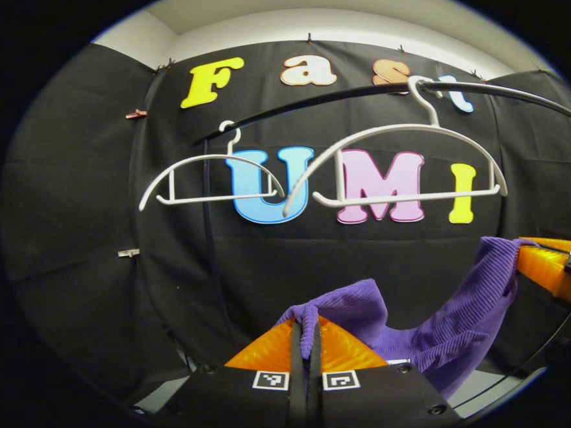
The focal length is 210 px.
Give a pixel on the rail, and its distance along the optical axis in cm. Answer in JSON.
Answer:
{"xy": [313, 102], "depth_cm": 26.3}

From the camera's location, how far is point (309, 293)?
0.73 m

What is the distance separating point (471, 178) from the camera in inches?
24.10

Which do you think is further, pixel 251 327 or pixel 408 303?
pixel 251 327

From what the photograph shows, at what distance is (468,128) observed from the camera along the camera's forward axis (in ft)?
1.96

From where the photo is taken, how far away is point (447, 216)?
25.55 inches

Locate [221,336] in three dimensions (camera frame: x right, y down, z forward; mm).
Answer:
(-326, 659, 808)

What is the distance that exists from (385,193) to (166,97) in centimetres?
110.6

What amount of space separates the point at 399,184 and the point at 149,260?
1.10 meters

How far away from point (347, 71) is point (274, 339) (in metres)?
0.99

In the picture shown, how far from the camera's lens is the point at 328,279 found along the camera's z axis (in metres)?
0.72

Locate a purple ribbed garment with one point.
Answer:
[449, 328]

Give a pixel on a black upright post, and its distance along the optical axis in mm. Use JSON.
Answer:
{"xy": [208, 230], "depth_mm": 492}

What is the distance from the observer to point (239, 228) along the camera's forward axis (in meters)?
0.74

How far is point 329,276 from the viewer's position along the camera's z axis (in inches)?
28.23

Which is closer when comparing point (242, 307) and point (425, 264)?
point (425, 264)

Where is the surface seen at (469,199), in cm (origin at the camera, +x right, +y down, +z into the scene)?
(78.0, -7.9, 62.6)

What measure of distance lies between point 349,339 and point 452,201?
85.2 cm

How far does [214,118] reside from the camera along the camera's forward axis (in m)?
0.73
